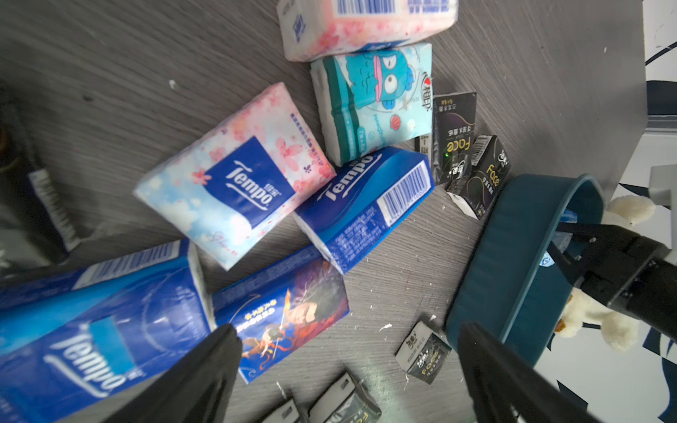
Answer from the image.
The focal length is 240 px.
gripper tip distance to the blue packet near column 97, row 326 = 9.8 centimeters
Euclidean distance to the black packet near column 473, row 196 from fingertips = 17.8 centimeters
